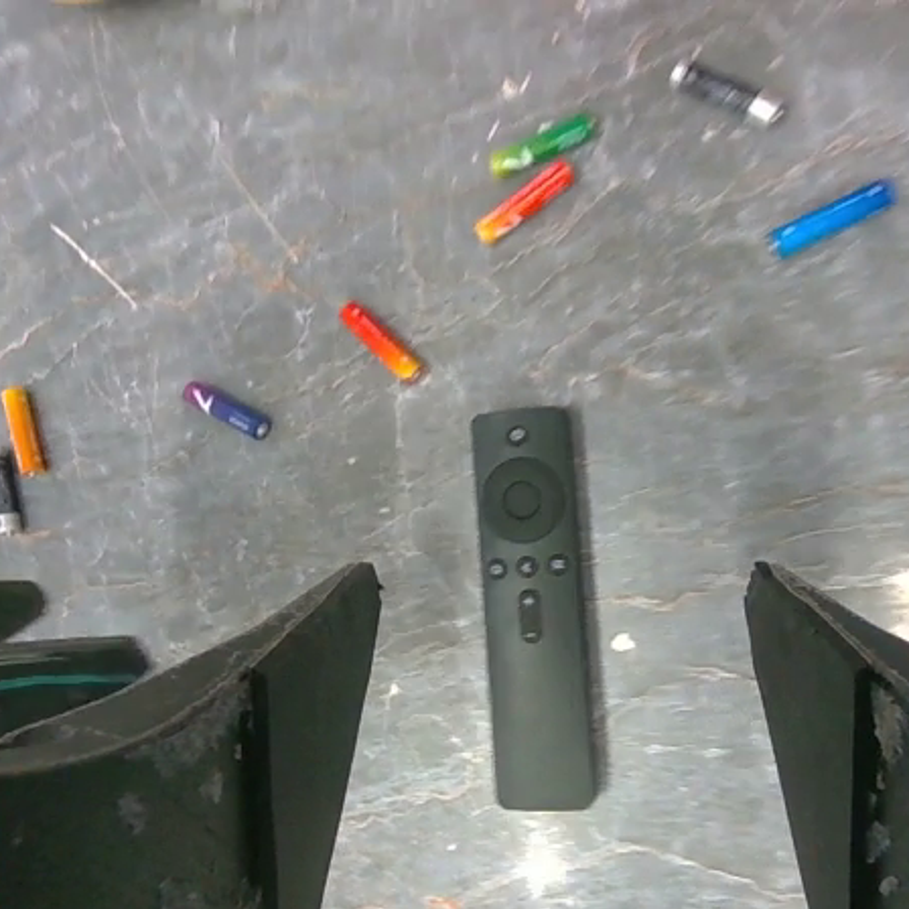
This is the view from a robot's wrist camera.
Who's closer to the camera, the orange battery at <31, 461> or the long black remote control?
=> The long black remote control.
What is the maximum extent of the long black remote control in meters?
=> 0.151 metres.
